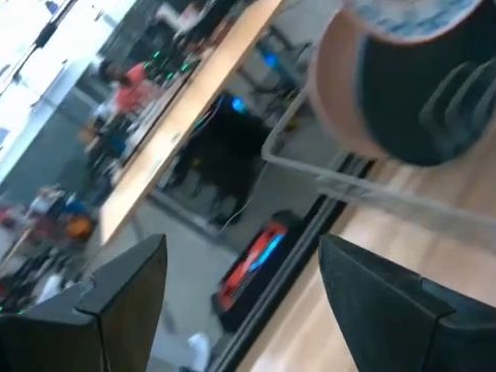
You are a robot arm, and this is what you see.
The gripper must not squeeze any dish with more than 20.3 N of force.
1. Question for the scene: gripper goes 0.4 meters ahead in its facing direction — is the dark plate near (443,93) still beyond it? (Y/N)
N.
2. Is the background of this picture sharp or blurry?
Blurry
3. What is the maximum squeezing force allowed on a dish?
20.3 N
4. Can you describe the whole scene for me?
Two dark gripper fingers reach in from the bottom of a tilted view over a light wooden surface. Pinkish, dark and patterned dishes stand at the upper right next to a pale rack-like frame. Beyond the table edge is a cluttered room with benches, equipment and someone in a reddish top.
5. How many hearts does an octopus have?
An octopus has three hearts.
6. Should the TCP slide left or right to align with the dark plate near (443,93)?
Right.
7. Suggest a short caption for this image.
Gripper near dishes on a wooden surface
